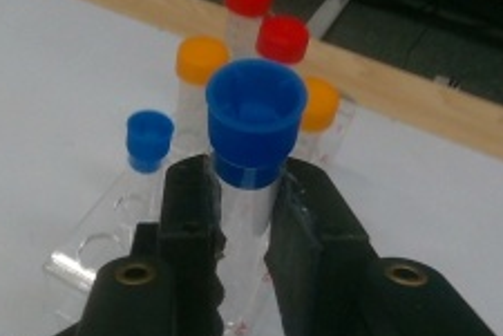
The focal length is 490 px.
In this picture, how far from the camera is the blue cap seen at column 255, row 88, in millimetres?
70 mm.

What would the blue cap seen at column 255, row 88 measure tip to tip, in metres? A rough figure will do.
0.02 m.

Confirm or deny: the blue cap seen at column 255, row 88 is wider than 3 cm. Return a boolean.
False

